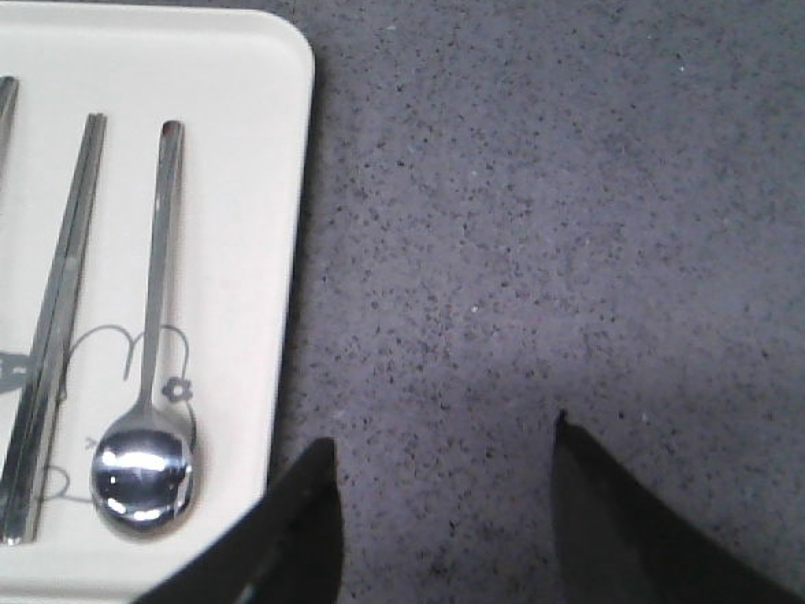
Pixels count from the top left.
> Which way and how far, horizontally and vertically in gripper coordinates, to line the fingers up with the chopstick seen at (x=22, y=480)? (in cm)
You'd move 15.6 cm to the left and 8.1 cm down.
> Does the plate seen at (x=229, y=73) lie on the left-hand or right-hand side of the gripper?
Left for the plate seen at (x=229, y=73).
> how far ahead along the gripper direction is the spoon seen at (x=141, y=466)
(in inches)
The spoon seen at (x=141, y=466): 4.4 in.
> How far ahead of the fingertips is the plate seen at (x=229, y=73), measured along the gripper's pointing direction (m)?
The plate seen at (x=229, y=73) is 0.244 m ahead.
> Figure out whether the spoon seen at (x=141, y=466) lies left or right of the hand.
Easy: left.
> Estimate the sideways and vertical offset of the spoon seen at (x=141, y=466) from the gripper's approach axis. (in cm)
To center the spoon seen at (x=141, y=466) on the tool axis, the gripper moves 11.1 cm to the left and 7.4 cm down.
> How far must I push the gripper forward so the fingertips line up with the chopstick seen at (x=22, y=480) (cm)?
Looks like 11.3 cm.
